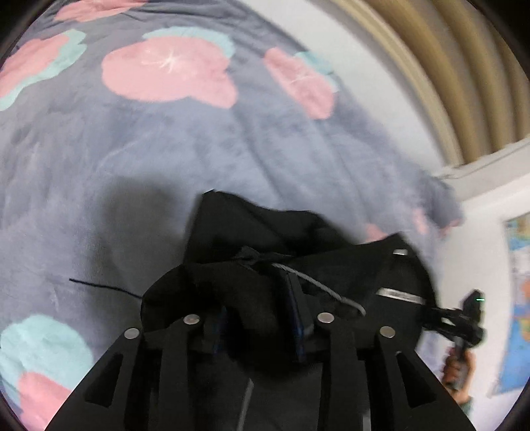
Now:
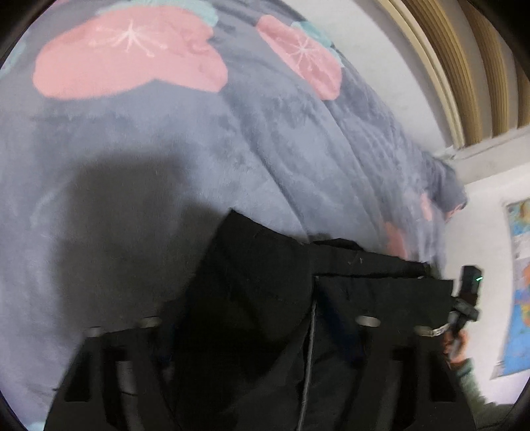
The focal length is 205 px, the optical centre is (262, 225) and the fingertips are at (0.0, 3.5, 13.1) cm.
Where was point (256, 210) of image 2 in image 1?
[242, 193]
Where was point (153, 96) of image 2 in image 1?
[185, 108]
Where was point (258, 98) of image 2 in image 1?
[257, 114]
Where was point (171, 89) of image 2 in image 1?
[197, 104]
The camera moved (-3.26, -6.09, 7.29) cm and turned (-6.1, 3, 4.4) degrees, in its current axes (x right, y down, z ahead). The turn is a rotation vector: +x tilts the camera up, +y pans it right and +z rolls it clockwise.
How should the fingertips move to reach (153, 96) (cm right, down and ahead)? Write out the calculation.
Match in image 1: (185, 108)
Lens distortion: too large to triangulate
Depth ≈ 13.2 cm
Right of the camera ≈ -9.4 cm
Down from the camera ≈ -11.1 cm
Offset = (right, down, depth) - fingertips = (-9.4, -11.1, 13.2) - (0.0, 3.5, 13.1) = (-9.4, -14.6, 0.1) cm
Would the fingertips close on that exact spot? no
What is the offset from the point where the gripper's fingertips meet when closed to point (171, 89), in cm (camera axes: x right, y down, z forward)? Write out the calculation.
Match in image 1: (197, 104)
Lens distortion: too large to triangulate
Depth ≈ 14.2 cm
Right of the camera ≈ -8.3 cm
Down from the camera ≈ -12.3 cm
Offset = (right, down, depth) - fingertips = (-8.3, -12.3, 14.2) - (0.0, 3.5, 13.1) = (-8.3, -15.8, 1.1) cm
Would the fingertips close on that exact spot? no
